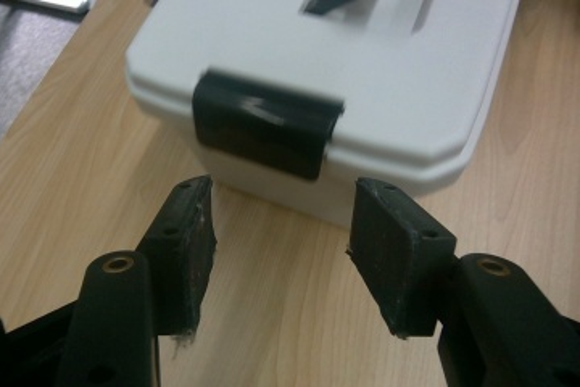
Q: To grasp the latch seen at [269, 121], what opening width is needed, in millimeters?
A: ~38mm
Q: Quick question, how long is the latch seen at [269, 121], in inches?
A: ~2.7in
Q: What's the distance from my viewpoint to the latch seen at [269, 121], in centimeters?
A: ~16.3cm
